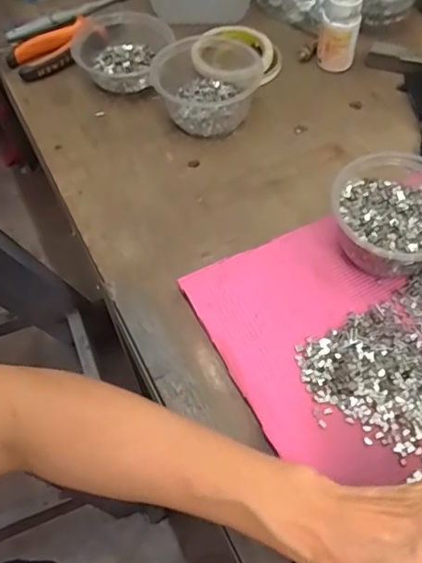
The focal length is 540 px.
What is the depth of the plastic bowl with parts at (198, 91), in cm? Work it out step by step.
Endpoints: (149, 77), (263, 77)
Physical size ≈ 12.6 cm
Size in pixels = 263 - 149 = 114 px
Distance from the camera = focal length × physical size / size in pixels = 540 × 12.6 / 114 = 59.7 cm
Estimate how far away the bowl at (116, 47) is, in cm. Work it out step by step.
Endpoints: (71, 41), (174, 41)
Physical size ≈ 11.9 cm
Size in pixels = 174 - 71 = 103 px
Distance from the camera = focal length × physical size / size in pixels = 540 × 11.9 / 103 = 62.4 cm
